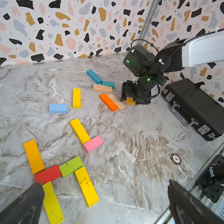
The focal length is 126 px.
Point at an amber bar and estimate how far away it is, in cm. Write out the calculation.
Location: (33, 156)
Edge pixels: (28, 141), (39, 172)
Apparent span = sqrt((39 - 28)**2 + (172 - 141)**2) = 33 px
True span ~ 9.0 cm
Depth = focal length * true span / apparent span = 126 * 9.0 / 33 = 34.4 cm
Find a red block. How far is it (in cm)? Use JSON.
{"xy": [48, 173], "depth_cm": 32.3}
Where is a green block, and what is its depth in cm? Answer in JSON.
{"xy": [71, 166], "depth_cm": 34.6}
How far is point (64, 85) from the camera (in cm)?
53.4
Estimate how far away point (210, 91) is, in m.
0.651
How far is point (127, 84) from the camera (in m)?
0.473
